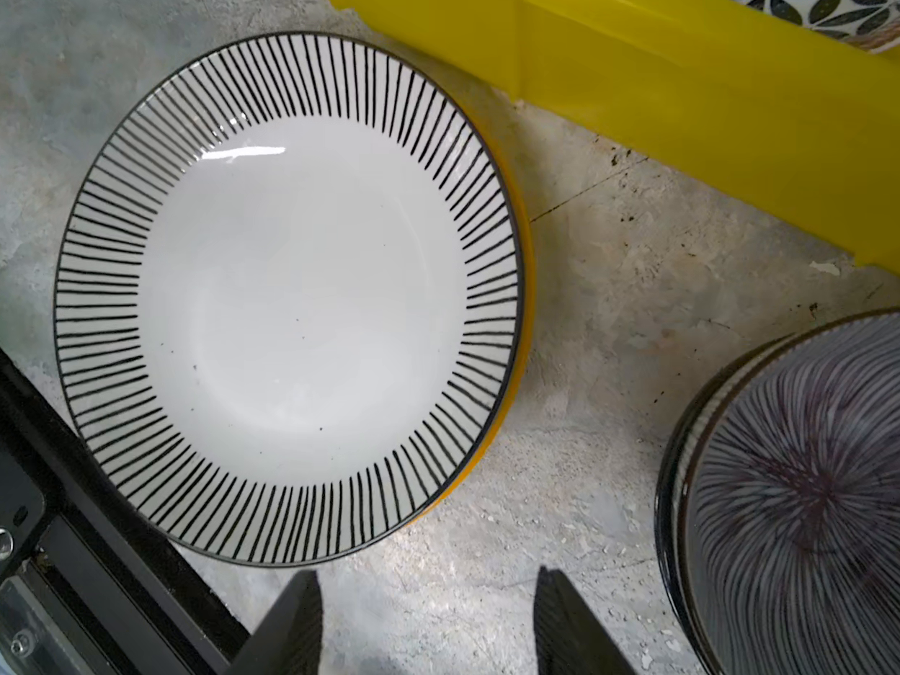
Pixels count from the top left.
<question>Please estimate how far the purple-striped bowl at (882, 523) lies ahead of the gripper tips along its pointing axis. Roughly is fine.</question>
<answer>2 inches</answer>
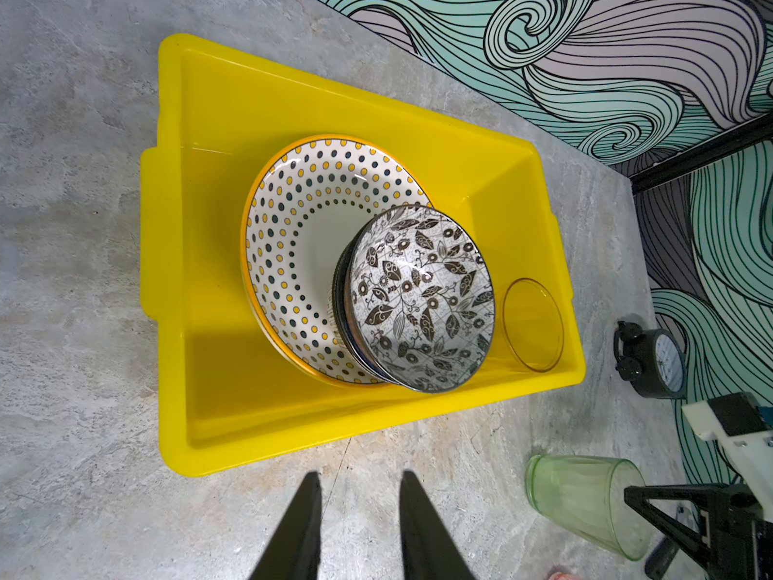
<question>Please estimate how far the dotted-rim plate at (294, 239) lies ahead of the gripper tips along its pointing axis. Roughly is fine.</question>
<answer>8 inches</answer>
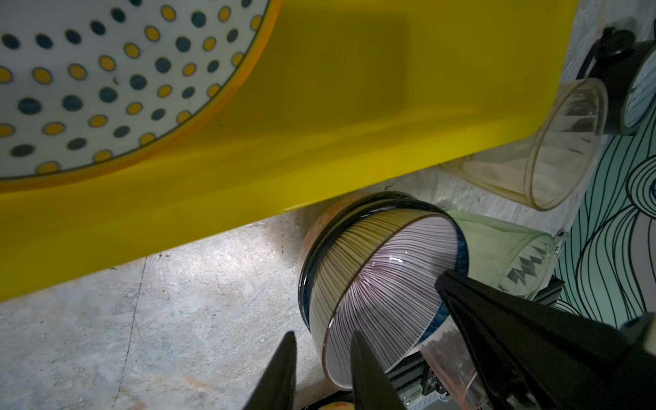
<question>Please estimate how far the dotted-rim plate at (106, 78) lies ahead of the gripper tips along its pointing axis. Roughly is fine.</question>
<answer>2 inches</answer>
